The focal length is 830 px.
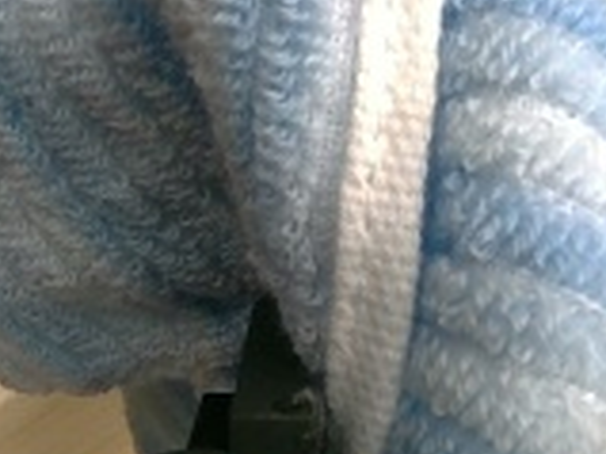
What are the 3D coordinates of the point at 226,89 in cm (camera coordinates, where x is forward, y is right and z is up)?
(8.0, -0.7, 1.3)

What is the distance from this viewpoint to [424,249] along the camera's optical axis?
0.251 ft

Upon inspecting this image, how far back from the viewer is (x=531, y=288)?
0.234 ft

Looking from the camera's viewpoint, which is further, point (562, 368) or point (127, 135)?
point (127, 135)

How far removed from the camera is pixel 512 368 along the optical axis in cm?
7.1

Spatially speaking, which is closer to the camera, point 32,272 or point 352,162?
point 352,162

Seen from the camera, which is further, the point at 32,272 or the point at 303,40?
the point at 32,272

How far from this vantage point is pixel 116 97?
8.8 cm

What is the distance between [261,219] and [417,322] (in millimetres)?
18

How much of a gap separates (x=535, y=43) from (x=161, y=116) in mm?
38

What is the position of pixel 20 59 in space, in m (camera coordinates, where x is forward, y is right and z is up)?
(0.091, -0.030, 0.018)

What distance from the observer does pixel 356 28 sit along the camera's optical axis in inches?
3.04

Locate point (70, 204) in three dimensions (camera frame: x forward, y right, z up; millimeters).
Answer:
(95, -26, 2)

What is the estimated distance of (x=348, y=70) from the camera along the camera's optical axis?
3.06 inches

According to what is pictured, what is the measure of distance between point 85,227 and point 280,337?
26 millimetres

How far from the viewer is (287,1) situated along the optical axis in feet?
0.254

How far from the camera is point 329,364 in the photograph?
80mm

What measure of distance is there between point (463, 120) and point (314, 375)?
2.9 cm

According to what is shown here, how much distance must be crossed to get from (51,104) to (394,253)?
1.63 inches

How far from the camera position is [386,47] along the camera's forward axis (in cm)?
7.6

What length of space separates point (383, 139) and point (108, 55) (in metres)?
0.031
